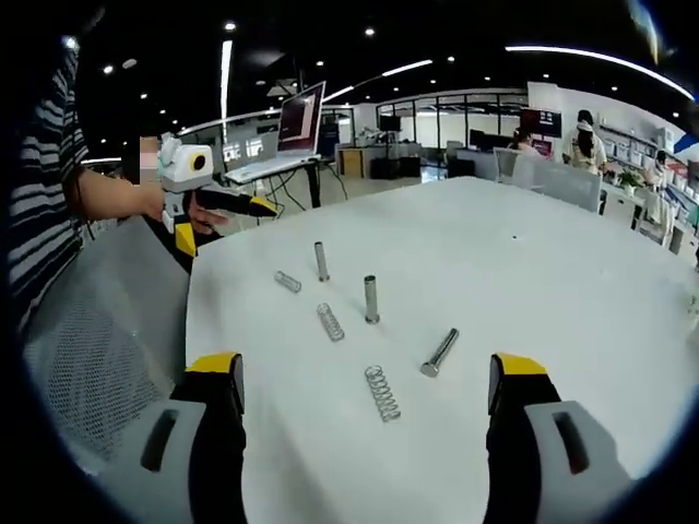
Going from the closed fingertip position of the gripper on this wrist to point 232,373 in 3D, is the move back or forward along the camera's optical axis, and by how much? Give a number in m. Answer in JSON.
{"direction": "back", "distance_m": 0.062}

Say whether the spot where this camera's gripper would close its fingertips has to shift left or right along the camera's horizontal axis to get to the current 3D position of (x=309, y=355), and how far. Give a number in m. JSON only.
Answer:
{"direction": "left", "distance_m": 0.050}

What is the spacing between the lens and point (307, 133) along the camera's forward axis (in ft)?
2.010

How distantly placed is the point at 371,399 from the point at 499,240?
0.365 m

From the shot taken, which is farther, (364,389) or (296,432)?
(364,389)

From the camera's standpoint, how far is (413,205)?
54.1 centimetres

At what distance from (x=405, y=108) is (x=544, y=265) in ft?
17.210

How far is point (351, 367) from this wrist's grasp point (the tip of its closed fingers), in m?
0.076

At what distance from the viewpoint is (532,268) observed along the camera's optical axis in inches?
11.62

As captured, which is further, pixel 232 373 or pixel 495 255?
pixel 495 255

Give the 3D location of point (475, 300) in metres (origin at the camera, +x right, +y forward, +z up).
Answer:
(0.142, 0.252, -0.052)

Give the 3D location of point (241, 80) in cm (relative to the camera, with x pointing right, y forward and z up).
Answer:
(-218.0, 295.2, 333.0)

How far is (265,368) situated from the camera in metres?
0.189

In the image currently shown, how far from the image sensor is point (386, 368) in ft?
0.616

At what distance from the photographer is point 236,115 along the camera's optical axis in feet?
12.884

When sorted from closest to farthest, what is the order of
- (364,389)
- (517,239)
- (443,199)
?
(364,389), (517,239), (443,199)

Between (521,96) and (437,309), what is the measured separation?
5135 mm

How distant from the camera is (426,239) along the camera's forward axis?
0.391 m

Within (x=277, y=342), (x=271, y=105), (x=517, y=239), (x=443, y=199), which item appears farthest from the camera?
(x=271, y=105)

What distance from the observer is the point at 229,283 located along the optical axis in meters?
0.308

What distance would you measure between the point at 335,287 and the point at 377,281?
0.178 ft

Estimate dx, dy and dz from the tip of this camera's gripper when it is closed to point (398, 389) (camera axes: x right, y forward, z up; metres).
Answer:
(0.029, 0.043, -0.048)

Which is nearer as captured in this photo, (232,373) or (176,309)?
(232,373)

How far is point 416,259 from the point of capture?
33.8 cm

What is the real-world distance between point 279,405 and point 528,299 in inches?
12.12

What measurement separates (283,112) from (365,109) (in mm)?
4555

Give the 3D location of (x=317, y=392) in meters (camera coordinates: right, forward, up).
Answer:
(-0.035, 0.169, -0.114)
